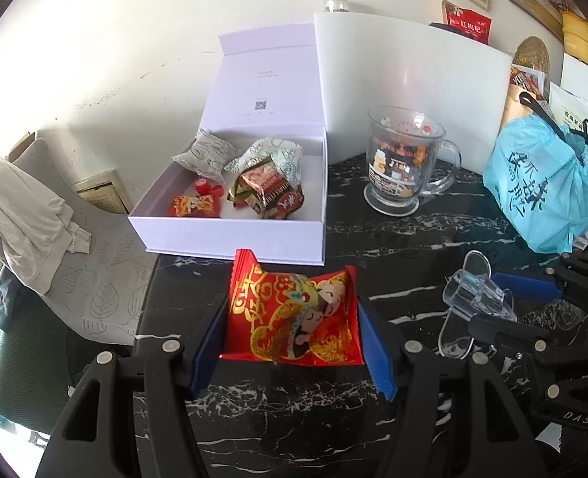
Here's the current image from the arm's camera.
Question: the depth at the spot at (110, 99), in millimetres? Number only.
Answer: 489

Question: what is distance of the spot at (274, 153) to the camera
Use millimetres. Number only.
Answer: 329

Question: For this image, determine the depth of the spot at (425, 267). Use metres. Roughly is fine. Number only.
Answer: 0.24

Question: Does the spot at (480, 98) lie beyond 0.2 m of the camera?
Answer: Yes

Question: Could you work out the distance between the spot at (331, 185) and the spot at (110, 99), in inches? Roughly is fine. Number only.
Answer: 28

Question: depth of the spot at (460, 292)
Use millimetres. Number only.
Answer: 110

